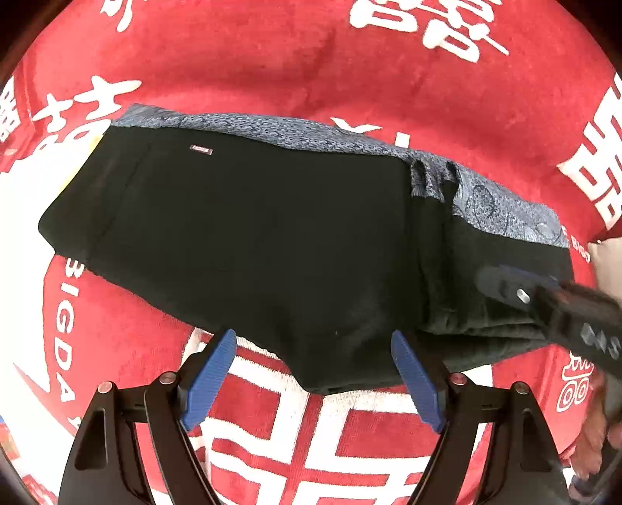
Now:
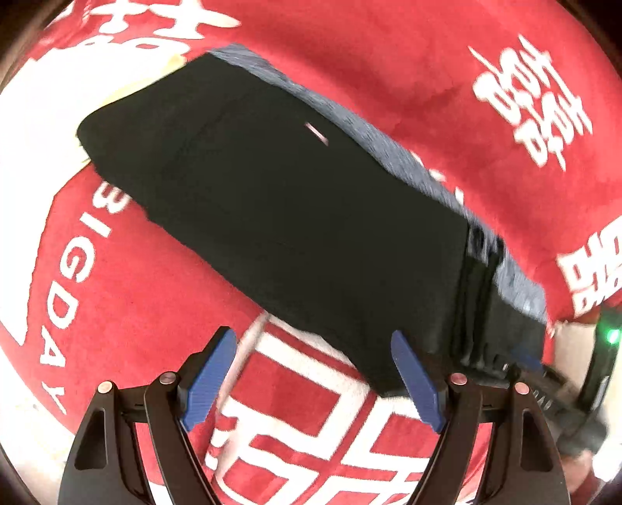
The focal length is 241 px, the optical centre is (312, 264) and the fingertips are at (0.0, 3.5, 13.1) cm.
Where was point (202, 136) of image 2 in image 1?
[124, 195]
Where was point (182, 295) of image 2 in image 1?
[133, 329]
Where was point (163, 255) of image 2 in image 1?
[115, 300]
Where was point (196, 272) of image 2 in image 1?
[139, 310]
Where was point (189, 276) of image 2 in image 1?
[135, 313]
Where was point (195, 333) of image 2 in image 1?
[150, 359]
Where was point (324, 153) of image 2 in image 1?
[219, 163]
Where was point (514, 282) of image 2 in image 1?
[498, 211]
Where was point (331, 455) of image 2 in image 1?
[290, 458]
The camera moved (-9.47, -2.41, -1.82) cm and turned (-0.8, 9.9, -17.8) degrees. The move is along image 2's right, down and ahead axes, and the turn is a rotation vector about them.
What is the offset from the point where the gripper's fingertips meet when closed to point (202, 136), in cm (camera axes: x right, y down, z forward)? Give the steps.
Match in image 1: (124, 195)
Lens distortion: too large to triangulate
Estimated depth: about 14.0 cm
Right of the camera: about -7.9 cm
Down from the camera: about -9.1 cm
From the fingertips = (right, down, depth) - fingertips = (-7.9, -9.1, 14.0) - (0.0, 3.5, 13.1) = (-7.9, -12.6, 0.9) cm
Would closing now pinch that exact spot? no
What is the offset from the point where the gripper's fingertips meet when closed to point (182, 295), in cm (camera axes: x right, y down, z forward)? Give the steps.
Match in image 1: (133, 329)
Lens distortion: too large to triangulate
Estimated depth: about 14.0 cm
Right of the camera: about -8.5 cm
Down from the camera: about 2.0 cm
From the fingertips = (right, down, depth) - fingertips = (-8.5, 2.0, 14.0) - (0.0, 3.5, 13.1) = (-8.5, -1.5, 0.9) cm
Would closing now pinch that exact spot? no
